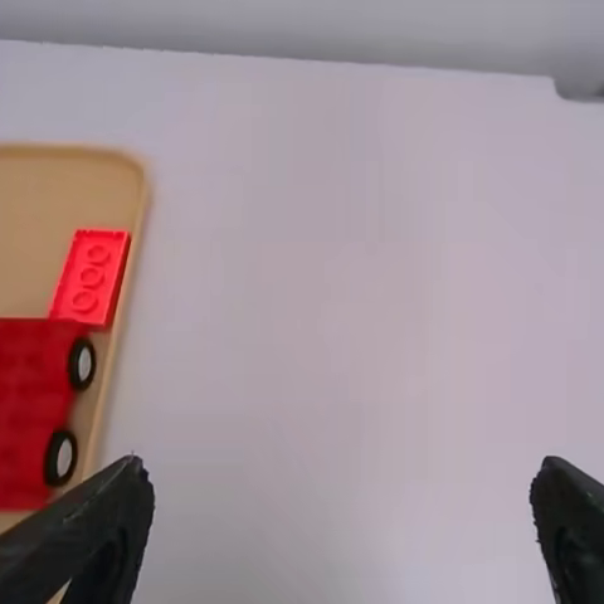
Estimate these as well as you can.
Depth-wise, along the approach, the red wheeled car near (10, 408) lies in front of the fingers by 11.6 centimetres.
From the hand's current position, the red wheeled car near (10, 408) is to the left.
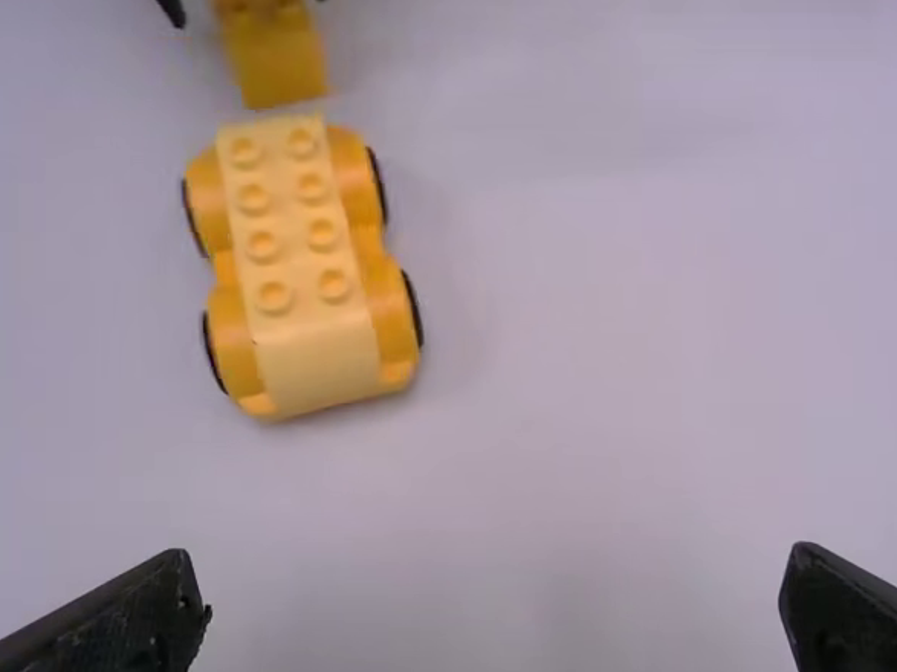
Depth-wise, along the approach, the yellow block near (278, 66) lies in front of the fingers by 17.1 centimetres.
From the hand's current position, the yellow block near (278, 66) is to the left.
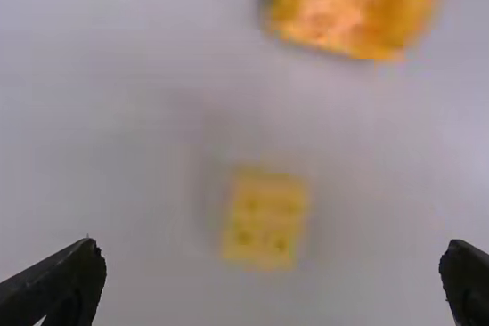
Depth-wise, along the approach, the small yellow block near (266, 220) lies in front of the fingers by 5.1 centimetres.
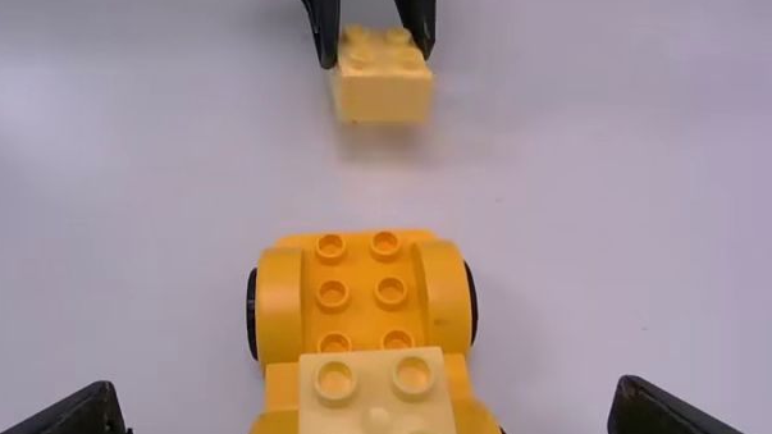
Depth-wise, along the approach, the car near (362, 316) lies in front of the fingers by 4.2 centimetres.
